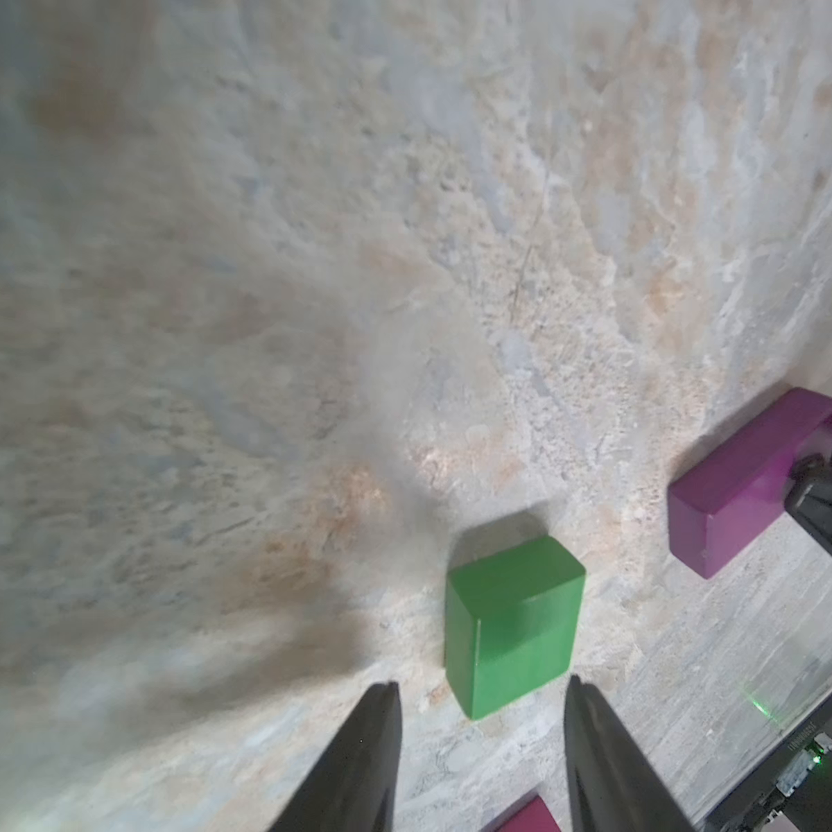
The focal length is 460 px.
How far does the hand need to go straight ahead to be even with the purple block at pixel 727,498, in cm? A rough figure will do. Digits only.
4
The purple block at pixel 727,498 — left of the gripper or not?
no
